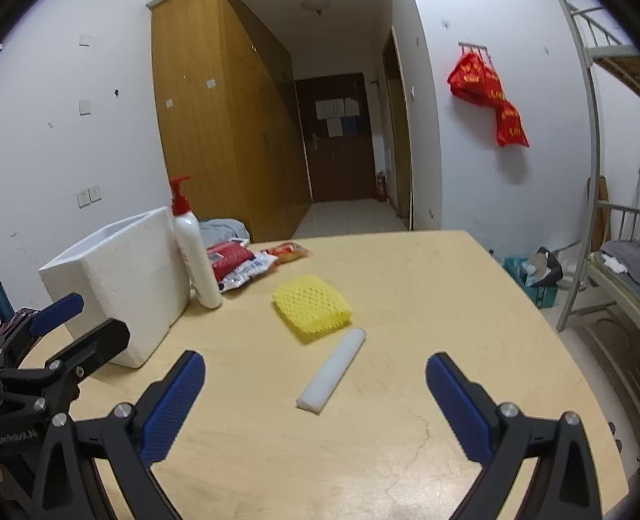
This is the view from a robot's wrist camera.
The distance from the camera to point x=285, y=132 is 2.8 m.
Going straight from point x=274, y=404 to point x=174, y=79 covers 2.1 m.
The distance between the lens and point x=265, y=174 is 2.2 m.
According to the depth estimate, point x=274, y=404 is 0.2 m from the camera.
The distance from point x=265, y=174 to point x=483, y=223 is 1.7 m.
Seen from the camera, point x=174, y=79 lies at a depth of 1.4 m.
